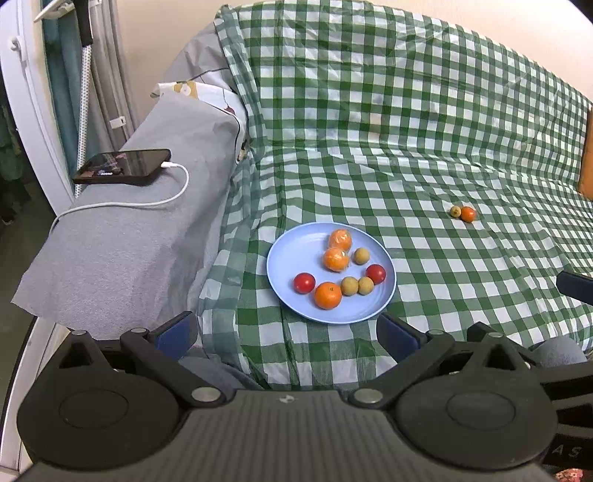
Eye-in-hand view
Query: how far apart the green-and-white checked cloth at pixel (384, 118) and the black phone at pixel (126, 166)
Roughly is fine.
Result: 66 cm
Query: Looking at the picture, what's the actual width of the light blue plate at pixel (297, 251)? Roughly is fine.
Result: 20 cm
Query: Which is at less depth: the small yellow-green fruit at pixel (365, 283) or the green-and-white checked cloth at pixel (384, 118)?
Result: the small yellow-green fruit
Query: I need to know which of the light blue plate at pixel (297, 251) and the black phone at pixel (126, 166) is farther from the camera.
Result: the light blue plate
